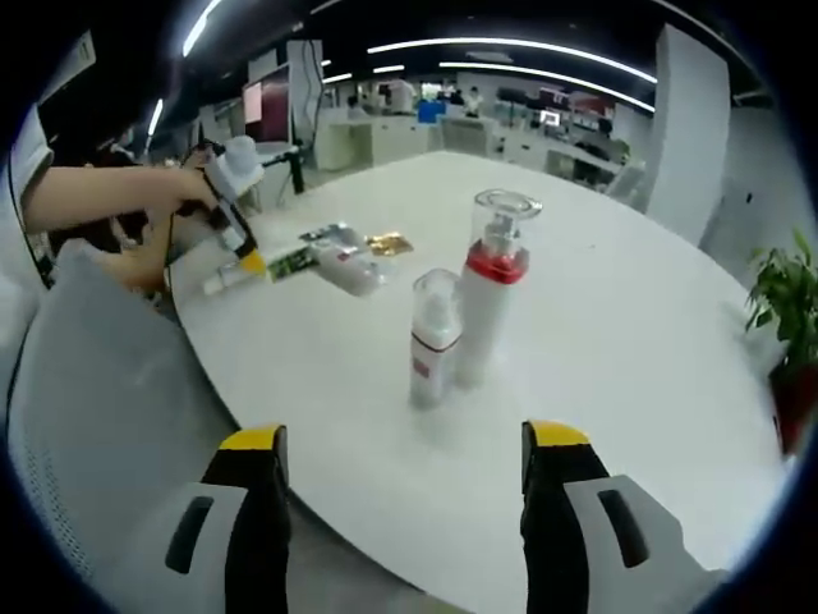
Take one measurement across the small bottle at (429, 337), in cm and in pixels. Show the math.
Real span ≈ 3.1 cm
Opposite edges: (411, 337), (459, 338)
Apparent span = √((459 - 411)² + (338 - 337)²) = 48 px
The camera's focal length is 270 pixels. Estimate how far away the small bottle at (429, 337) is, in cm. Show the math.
Depth = focal length · real span / apparent span = 270 · 3.1 / 48 = 17.4 cm
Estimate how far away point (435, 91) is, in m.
3.94
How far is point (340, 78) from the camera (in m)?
3.69
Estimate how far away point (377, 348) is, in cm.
28.1
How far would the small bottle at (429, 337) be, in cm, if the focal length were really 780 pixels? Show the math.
Depth = focal length · real span / apparent span = 780 · 3.1 / 48 = 50.4 cm
